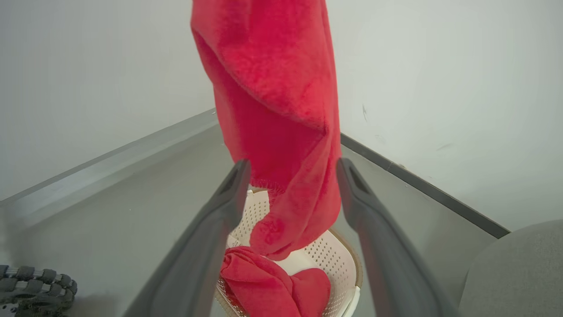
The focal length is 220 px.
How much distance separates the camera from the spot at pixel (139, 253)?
54.5 cm
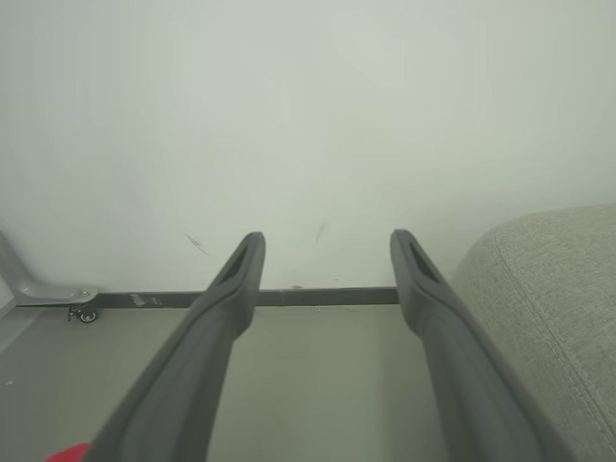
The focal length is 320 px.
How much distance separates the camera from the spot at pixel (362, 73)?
48.1 cm
